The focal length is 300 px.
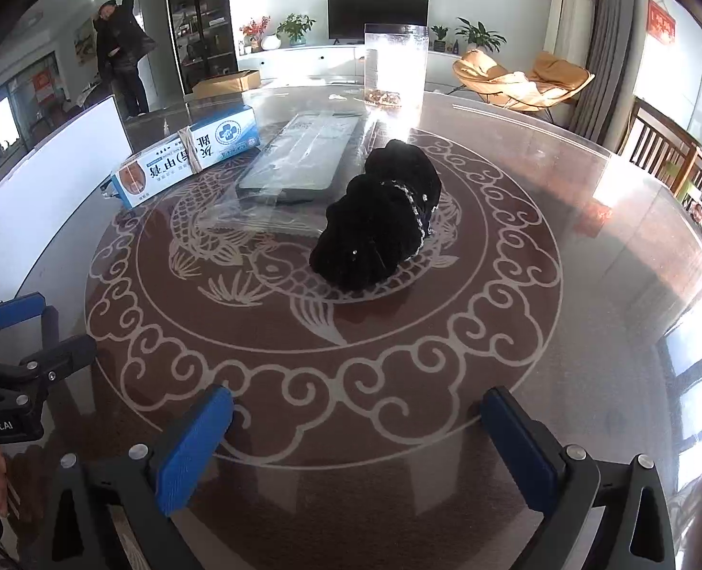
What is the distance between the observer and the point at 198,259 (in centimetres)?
17.1

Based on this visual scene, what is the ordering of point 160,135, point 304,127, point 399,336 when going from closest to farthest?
1. point 399,336
2. point 304,127
3. point 160,135

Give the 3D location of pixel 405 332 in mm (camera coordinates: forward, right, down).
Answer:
(138, 26, 23)

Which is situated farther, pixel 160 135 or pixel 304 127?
pixel 160 135

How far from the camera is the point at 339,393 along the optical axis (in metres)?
0.120

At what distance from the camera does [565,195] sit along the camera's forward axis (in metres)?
0.227

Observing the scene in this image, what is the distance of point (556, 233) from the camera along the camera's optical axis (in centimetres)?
18.8

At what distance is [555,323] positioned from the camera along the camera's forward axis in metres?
0.138

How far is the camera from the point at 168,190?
0.230m

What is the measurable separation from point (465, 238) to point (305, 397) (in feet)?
0.450

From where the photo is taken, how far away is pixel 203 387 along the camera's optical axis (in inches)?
4.71

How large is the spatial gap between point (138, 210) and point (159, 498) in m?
0.257

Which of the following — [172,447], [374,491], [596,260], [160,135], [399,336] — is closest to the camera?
[172,447]

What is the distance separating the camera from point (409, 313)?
145mm

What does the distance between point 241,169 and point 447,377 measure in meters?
0.240

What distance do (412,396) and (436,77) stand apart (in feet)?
9.075

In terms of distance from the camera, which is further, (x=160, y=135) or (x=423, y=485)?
(x=160, y=135)

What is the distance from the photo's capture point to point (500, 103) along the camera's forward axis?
4.602 ft

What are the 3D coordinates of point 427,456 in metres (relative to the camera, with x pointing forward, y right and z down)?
(0.101, 0.031, 0.070)

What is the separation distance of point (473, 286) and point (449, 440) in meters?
0.086

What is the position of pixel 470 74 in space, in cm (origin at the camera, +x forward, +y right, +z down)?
(140.2, 75.8, -136.9)

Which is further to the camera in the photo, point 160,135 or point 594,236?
point 160,135

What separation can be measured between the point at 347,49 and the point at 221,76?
4.177ft
